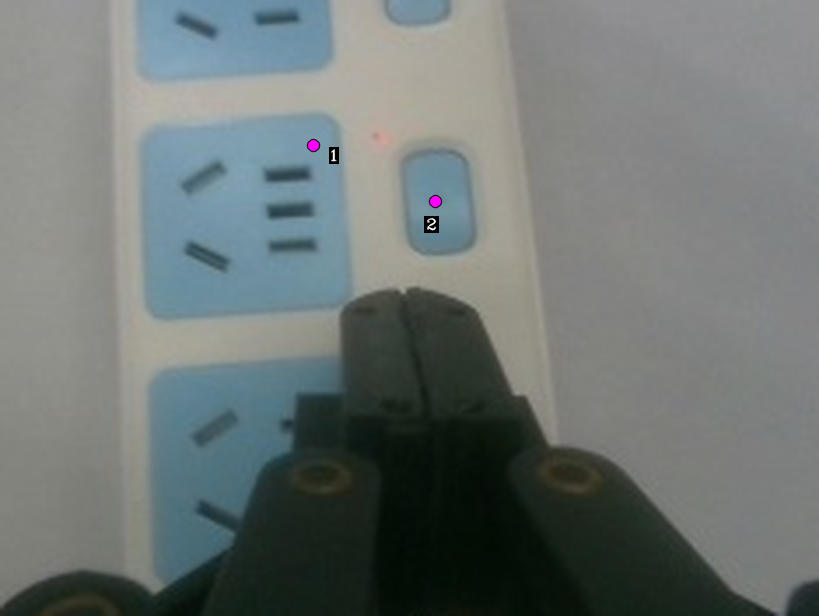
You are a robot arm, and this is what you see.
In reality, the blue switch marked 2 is 1 centimeter wide.
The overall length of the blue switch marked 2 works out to 2 centimeters.
